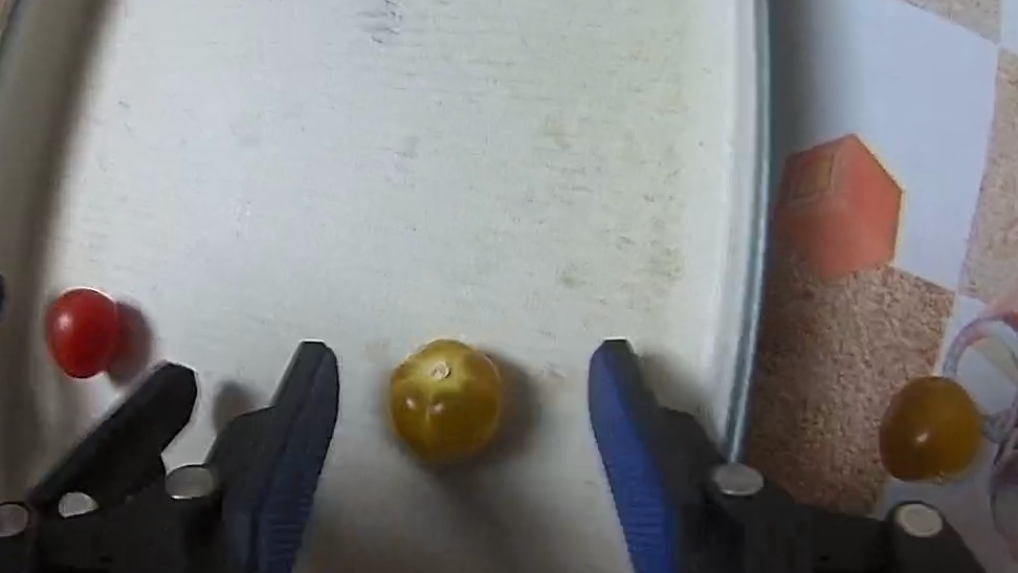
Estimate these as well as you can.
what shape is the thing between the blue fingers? roughly round
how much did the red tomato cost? Can't tell the price from a photo.
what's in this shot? A gripper with blue-lined fingers is over a pale tray holding a yellow and a red cherry tomato, with another yellowish one off to the right on a patterned surface.
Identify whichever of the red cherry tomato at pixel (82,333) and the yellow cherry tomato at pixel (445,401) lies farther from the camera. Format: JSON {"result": "red cherry tomato"}
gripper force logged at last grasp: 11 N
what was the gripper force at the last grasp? 11 N
